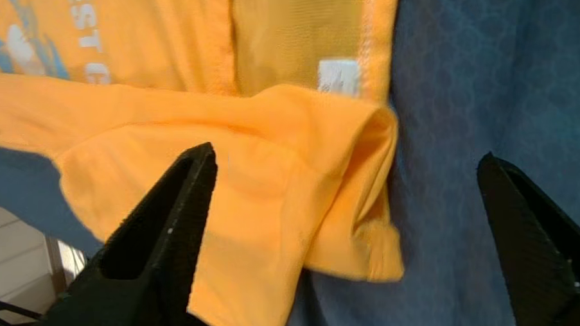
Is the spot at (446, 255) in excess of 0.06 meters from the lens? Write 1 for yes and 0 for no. 1
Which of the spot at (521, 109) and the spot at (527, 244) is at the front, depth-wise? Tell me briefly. The spot at (527, 244).
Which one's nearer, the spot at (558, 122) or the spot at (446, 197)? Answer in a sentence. The spot at (558, 122) is nearer the lens.
